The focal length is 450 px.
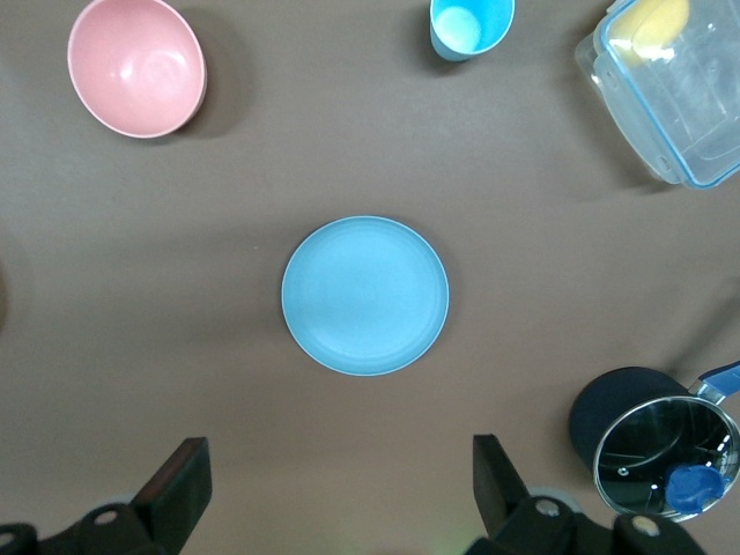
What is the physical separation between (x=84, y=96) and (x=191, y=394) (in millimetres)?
367

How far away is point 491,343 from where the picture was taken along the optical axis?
1.862 ft

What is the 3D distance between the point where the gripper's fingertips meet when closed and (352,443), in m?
0.464

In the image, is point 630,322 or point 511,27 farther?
point 630,322

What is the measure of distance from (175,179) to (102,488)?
17.47 inches

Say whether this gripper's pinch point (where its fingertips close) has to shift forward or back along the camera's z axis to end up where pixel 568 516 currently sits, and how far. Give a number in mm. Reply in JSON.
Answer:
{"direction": "back", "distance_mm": 63}

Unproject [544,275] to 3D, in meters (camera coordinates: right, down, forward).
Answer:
(0.209, -0.004, 0.546)

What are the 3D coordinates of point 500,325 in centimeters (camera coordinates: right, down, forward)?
(16.0, 5.8, 56.2)

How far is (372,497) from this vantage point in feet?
2.030

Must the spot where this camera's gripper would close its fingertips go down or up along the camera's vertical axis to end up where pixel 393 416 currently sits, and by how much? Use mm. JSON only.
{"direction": "down", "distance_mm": 122}

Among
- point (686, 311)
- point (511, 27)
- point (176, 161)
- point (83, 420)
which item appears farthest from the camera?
point (83, 420)

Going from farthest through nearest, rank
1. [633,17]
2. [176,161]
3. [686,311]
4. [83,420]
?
[83,420]
[686,311]
[176,161]
[633,17]

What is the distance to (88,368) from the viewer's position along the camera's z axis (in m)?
0.574

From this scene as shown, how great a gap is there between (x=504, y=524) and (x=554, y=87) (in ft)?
1.653

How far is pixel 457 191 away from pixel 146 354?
0.440m

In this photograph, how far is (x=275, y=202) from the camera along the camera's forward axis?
529 mm

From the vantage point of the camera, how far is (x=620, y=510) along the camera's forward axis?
534 mm

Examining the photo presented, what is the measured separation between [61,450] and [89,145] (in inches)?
16.10

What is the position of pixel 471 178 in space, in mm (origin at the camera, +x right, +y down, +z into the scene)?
(114, -117, 520)

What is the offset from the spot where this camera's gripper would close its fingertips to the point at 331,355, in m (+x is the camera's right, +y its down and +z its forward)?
(-0.041, 0.036, 0.397)

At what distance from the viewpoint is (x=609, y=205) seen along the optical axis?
1.719 ft

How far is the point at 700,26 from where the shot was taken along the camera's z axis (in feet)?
1.389

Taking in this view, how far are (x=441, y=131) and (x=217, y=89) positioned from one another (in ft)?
0.837

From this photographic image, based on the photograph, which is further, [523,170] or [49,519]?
[49,519]

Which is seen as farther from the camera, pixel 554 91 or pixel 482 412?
pixel 482 412

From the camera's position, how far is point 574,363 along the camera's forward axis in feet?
1.877

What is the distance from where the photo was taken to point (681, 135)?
17.55 inches
